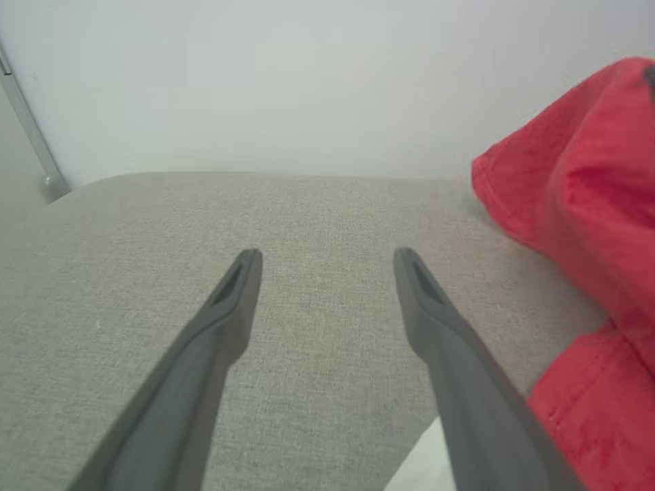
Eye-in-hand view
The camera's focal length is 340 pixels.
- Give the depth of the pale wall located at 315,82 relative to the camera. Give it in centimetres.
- Approximately 53.3 cm.
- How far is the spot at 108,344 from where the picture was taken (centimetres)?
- The camera is 20.8 cm from the spot at 108,344.
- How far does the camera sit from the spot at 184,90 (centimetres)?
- Approximately 57.0 cm.
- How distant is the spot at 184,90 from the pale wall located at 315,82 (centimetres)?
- Around 23.0 cm.
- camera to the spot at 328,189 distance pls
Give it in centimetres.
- I'd estimate 38.1 cm.
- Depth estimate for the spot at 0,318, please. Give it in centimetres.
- That's 23.1 cm.
